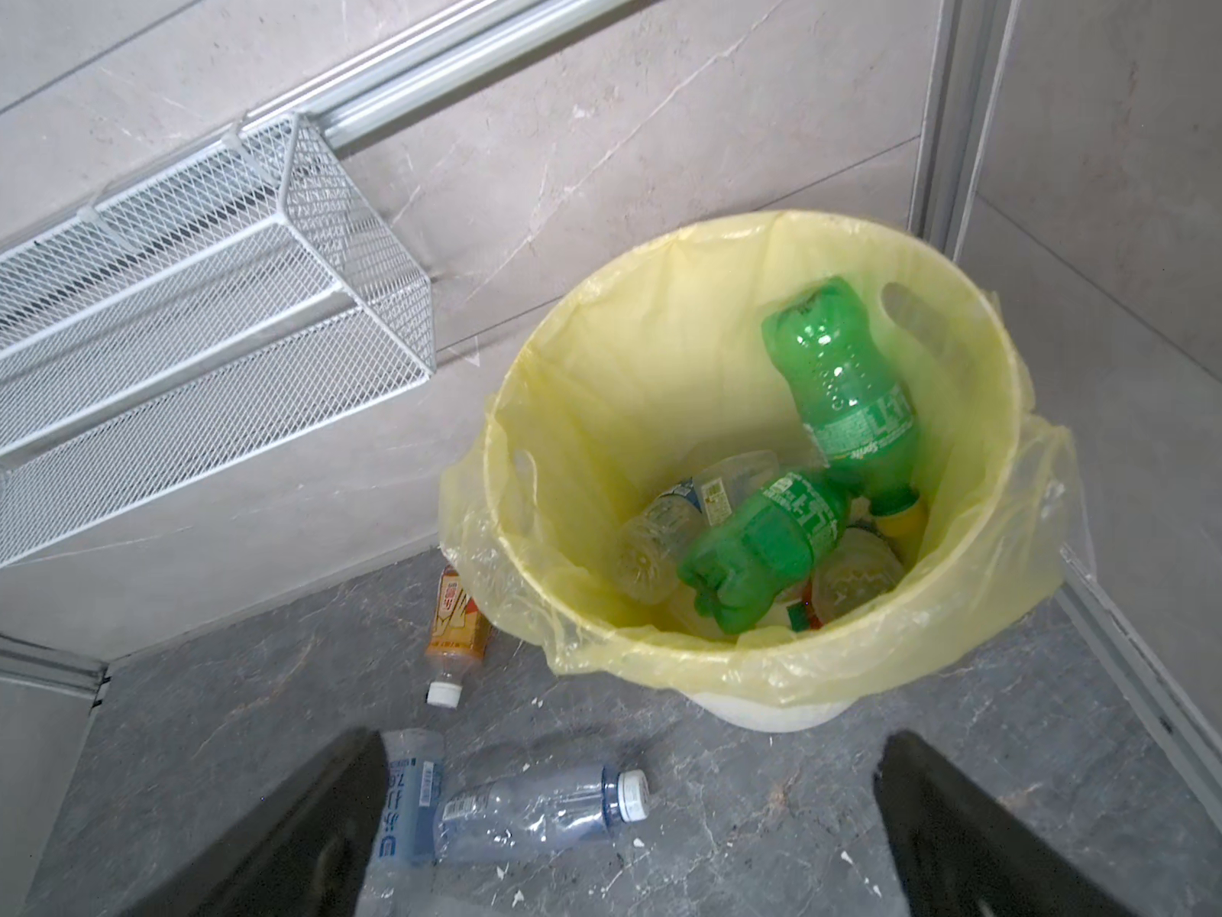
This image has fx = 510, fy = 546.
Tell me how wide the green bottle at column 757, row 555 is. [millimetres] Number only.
59
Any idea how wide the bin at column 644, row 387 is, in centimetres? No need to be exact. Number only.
26
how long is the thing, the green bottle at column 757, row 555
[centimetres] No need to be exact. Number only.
12
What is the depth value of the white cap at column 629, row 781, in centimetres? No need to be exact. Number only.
41
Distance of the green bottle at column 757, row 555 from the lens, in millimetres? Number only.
331
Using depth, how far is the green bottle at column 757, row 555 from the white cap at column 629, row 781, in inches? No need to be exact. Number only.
9
